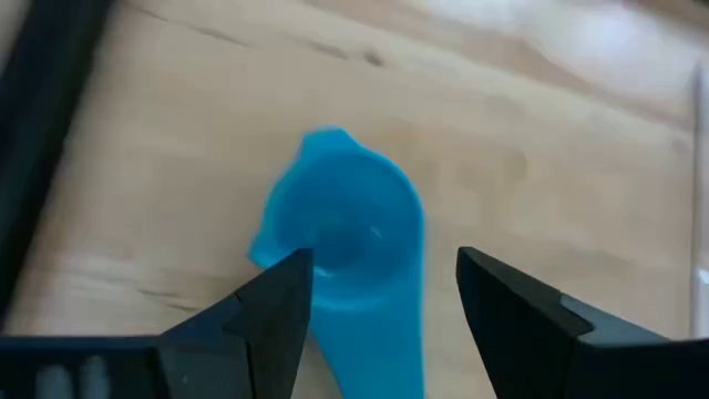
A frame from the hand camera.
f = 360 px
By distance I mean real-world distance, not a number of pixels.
1. Measure pixel (x=378, y=83) to pixel (x=214, y=315), straight line.
approx. 14.3 centimeters
2. Measure pixel (x=557, y=253) to pixel (x=180, y=266), straight line.
approx. 18.4 centimeters
3. Measure pixel (x=308, y=256) to pixel (x=400, y=28), straight line.
approx. 14.0 centimeters
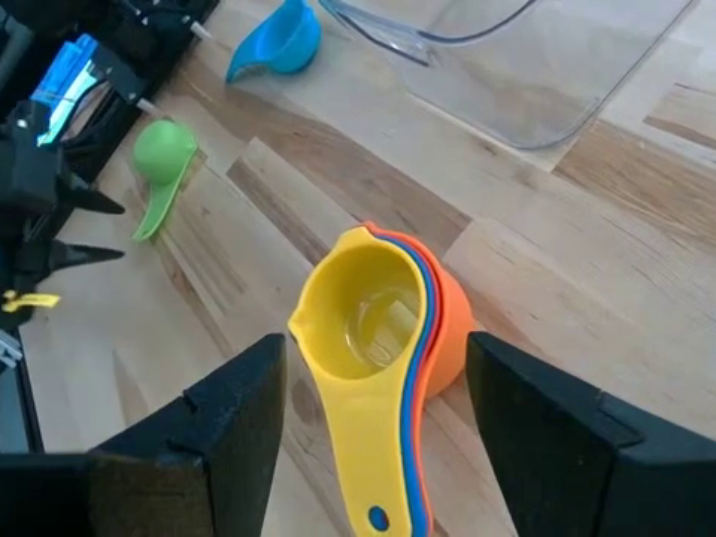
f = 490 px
4. Measure the yellow cup seen at (x=364, y=319) to pixel (x=245, y=466), straight line.
approx. 20.1 centimeters
5. Measure pixel (x=601, y=218) to pixel (x=175, y=140), straight line.
approx. 38.6 centimeters
6. Measure pixel (x=100, y=407) to pixel (x=48, y=393), straight line.
approx. 10.2 centimeters
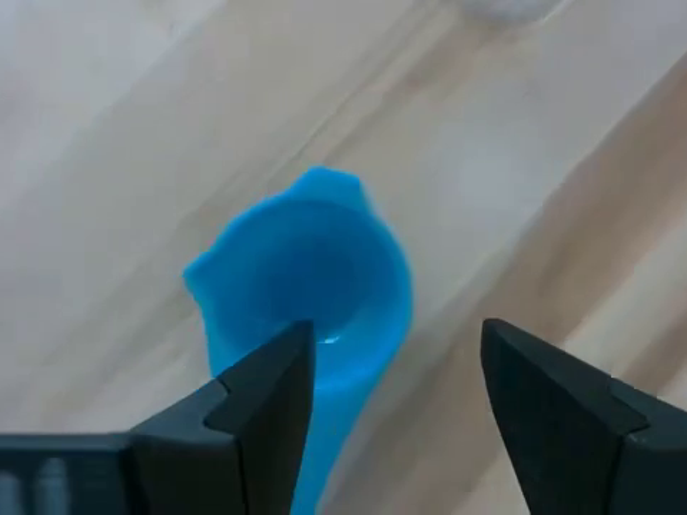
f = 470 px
7. Measure pixel (x=10, y=231) to the light blue measuring cup seen at (x=309, y=286), straight line.
approx. 10.5 centimeters
8. Measure pixel (x=388, y=129) to pixel (x=39, y=379), straight line.
approx. 15.0 centimeters
9. Measure pixel (x=42, y=424) to pixel (x=29, y=221), straight line.
approx. 7.0 centimeters
